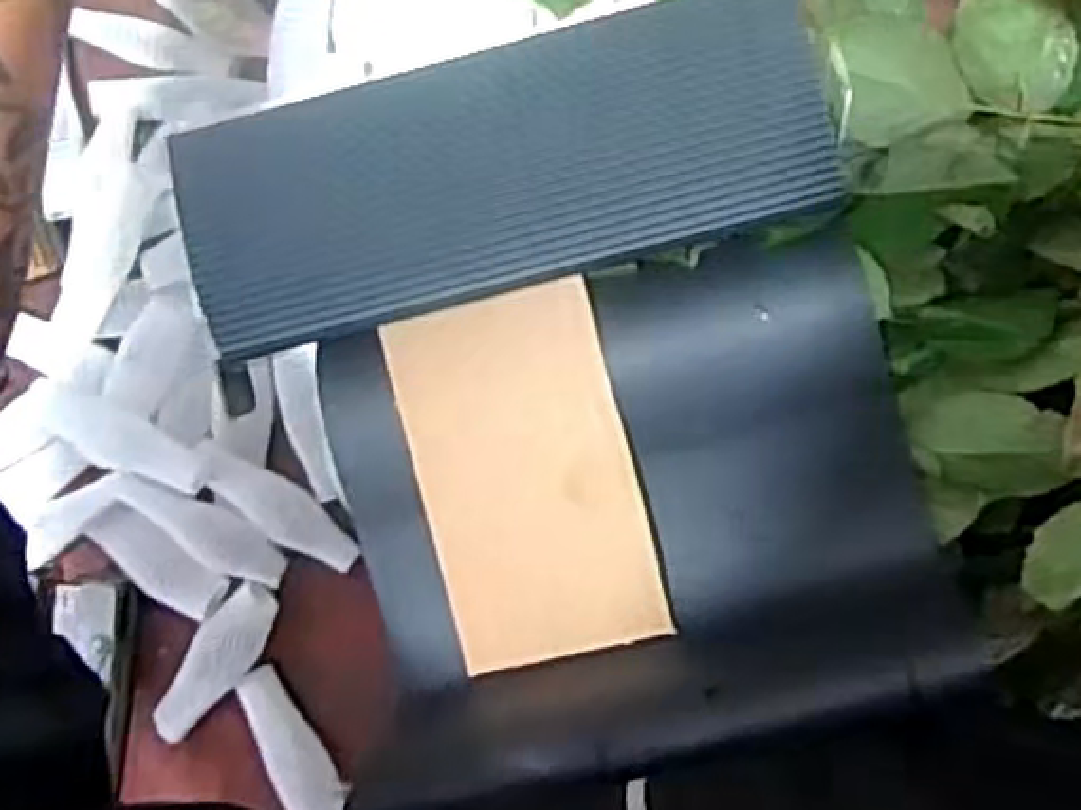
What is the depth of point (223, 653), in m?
0.568
